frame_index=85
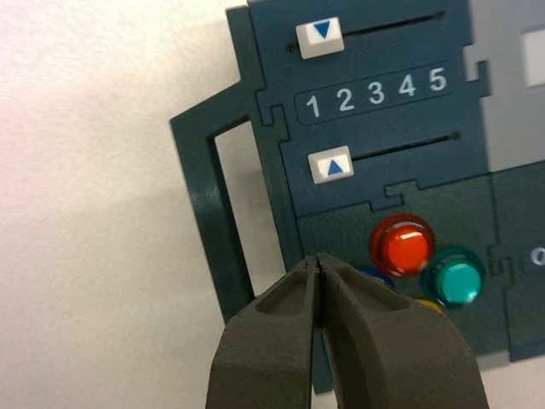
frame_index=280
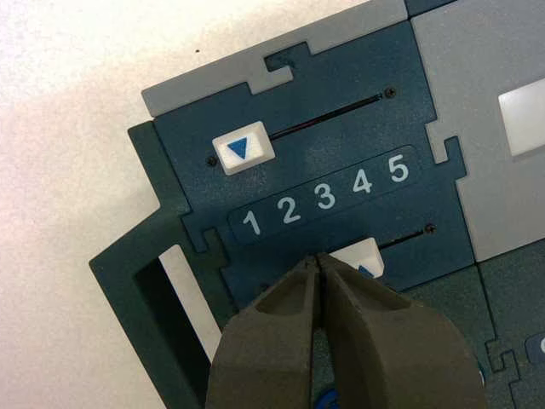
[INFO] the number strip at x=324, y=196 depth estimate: 5.6 inches.
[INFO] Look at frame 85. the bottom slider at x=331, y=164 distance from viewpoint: 6.6 inches.
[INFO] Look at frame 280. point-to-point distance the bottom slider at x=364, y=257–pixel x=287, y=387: 3.3 inches.
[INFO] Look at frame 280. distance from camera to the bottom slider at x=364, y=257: 5.6 inches.
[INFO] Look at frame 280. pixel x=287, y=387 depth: 2.7 inches.
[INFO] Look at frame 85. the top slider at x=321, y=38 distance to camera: 6.0 inches.
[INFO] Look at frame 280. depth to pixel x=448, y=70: 5.2 inches.
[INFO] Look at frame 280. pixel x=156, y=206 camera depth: 9.2 inches.
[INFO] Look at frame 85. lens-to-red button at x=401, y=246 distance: 6.9 inches.
